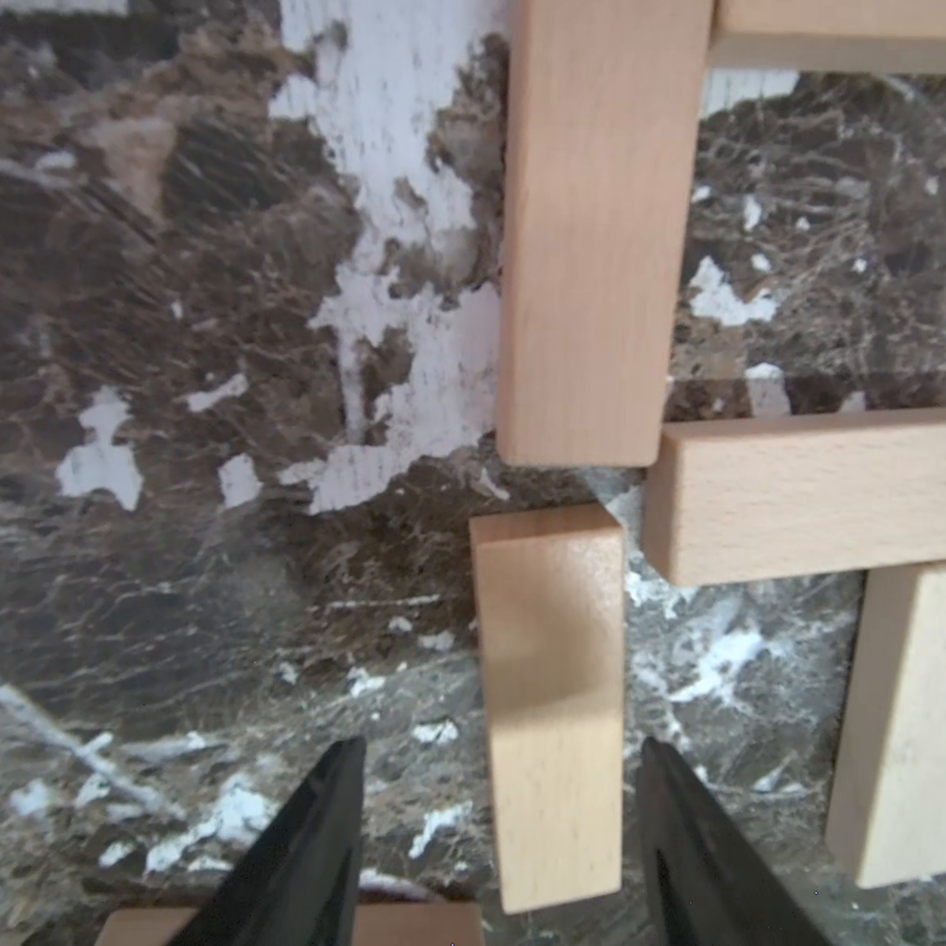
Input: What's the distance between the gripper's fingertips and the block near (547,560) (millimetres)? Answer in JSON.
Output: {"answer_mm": 36}
